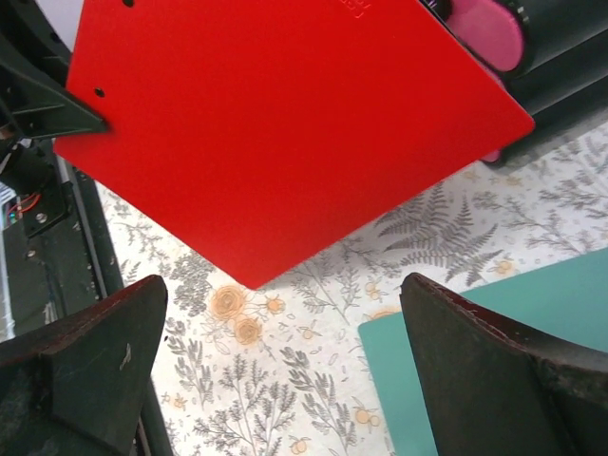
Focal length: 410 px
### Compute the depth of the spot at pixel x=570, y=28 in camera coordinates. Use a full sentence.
Along the camera's viewing axis, the spot at pixel x=570, y=28 is 29.7 centimeters out.

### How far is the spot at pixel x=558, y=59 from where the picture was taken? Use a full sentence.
The estimated depth of the spot at pixel x=558, y=59 from the camera is 33.4 centimeters.

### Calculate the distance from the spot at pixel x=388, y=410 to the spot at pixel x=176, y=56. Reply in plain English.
Straight-line distance, the spot at pixel x=388, y=410 to the spot at pixel x=176, y=56: 31.9 centimeters.

